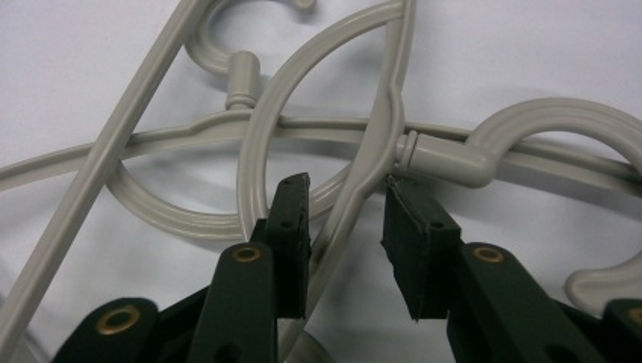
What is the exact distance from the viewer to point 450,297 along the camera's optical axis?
0.068 m

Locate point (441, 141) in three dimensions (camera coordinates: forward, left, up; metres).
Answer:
(0.094, -0.035, 0.011)

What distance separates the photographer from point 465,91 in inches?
5.17

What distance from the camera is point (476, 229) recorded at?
0.386 feet

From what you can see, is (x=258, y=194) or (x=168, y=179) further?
(x=168, y=179)

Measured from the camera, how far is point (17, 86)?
0.176m

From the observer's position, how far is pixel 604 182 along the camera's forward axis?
106 mm

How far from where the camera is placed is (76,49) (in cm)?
17.6

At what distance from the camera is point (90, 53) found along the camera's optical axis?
0.173 m

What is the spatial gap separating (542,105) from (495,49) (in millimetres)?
43

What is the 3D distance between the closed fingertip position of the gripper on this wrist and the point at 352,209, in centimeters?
2.6

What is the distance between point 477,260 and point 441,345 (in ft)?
0.200

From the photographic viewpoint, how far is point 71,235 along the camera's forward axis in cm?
9.8

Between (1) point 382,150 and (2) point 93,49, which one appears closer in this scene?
(1) point 382,150

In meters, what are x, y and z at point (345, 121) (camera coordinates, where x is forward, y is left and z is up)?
(0.120, -0.009, 0.022)

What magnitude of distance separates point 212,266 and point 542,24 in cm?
16.5

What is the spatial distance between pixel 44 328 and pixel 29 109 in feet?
0.364

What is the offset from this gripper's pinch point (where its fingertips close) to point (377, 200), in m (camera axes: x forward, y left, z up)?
(0.009, -0.012, -0.001)

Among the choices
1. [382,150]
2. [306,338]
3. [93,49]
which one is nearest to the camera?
[382,150]

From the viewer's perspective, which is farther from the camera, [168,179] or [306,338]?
[168,179]

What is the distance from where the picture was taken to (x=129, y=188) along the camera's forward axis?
0.128m

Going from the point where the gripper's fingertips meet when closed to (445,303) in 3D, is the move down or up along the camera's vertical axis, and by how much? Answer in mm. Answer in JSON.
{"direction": "down", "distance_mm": 19}

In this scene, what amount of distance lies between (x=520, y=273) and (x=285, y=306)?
4.6cm

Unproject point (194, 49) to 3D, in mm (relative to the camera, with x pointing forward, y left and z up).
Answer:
(150, 58, 61)

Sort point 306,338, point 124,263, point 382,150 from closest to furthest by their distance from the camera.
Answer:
point 382,150 → point 306,338 → point 124,263

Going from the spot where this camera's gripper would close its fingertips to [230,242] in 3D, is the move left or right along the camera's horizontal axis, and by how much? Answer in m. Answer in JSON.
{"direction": "left", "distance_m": 0.044}

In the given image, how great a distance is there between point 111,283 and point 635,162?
0.194m
